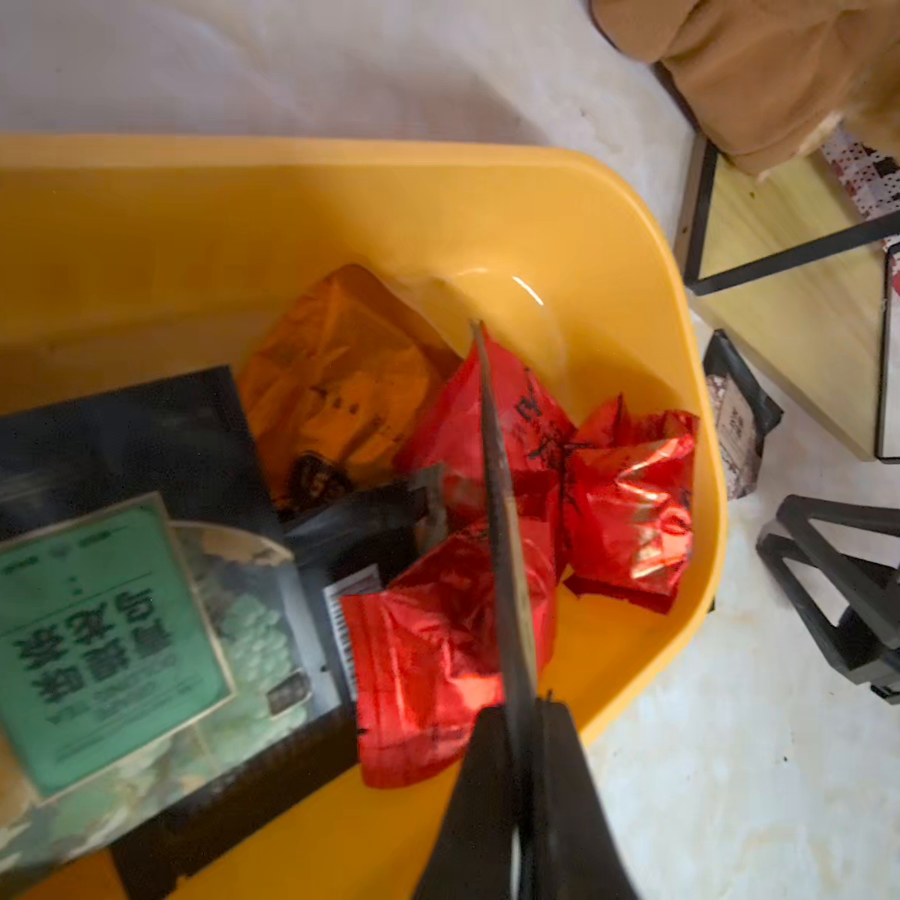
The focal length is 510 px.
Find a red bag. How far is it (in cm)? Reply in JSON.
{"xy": [628, 457], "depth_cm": 17.8}
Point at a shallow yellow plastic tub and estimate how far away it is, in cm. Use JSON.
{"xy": [13, 270], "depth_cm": 11.3}
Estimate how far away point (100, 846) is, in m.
0.11
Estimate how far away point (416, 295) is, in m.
0.19
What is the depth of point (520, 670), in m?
0.09
